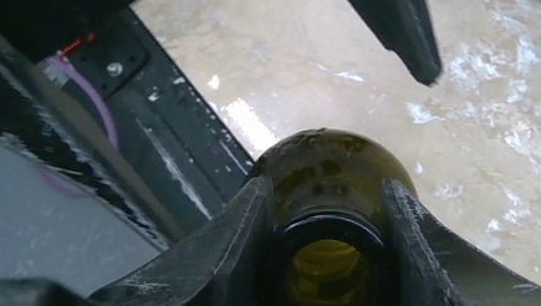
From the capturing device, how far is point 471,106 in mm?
440

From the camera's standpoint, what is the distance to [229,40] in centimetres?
52.5

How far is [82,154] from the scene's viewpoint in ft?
0.426

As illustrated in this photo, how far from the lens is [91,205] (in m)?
0.559

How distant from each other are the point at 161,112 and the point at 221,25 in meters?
0.104

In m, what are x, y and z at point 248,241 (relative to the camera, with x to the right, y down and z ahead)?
(-0.004, 0.016, 0.102)

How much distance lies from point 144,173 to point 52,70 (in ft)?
0.506

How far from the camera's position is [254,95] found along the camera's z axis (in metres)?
0.512

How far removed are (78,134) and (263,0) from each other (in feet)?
1.353

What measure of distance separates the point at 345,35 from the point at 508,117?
16.1 centimetres

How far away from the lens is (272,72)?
507 mm

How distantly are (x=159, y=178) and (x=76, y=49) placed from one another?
167 mm

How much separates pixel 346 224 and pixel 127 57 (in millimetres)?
479

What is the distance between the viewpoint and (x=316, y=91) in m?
0.491

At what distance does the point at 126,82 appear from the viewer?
55.6 centimetres

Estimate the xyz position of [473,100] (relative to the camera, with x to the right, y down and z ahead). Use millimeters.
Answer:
(172, -45, 440)

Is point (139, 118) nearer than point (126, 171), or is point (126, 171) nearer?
point (126, 171)

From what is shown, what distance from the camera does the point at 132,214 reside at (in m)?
0.141

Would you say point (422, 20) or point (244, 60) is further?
point (244, 60)

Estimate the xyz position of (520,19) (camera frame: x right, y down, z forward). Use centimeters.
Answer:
(21.1, -11.3, 42.9)

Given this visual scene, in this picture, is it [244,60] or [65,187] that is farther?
[65,187]

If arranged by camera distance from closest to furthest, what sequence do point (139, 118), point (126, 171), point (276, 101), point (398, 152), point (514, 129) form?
point (126, 171) < point (514, 129) < point (398, 152) < point (276, 101) < point (139, 118)

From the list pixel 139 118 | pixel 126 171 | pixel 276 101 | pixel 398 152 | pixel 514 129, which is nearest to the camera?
pixel 126 171
